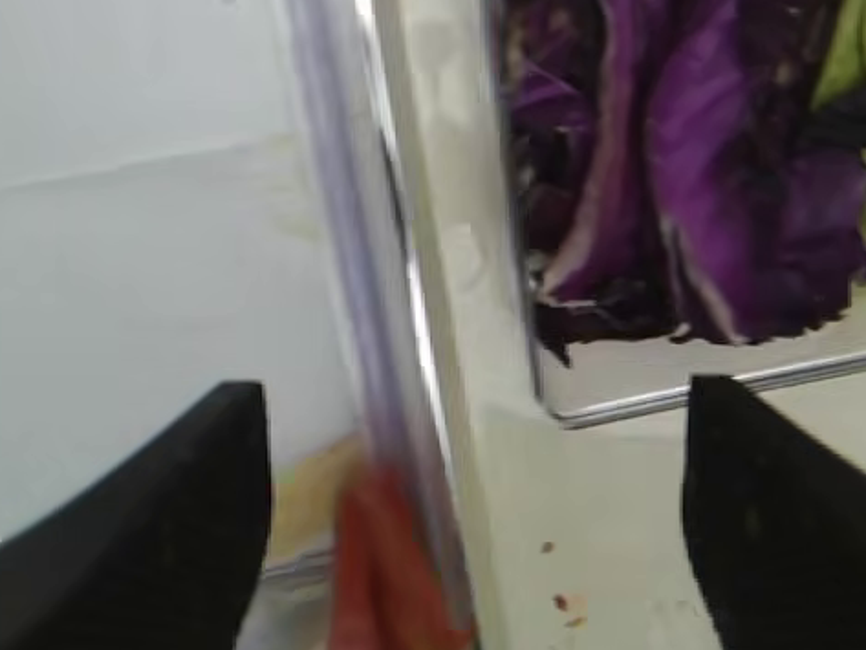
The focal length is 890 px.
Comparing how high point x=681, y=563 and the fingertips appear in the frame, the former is lower.
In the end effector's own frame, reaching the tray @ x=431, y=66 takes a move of 1.1 centimeters to the left, 2.3 centimeters up and 14.7 centimeters forward.
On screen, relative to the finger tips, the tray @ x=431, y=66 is higher.
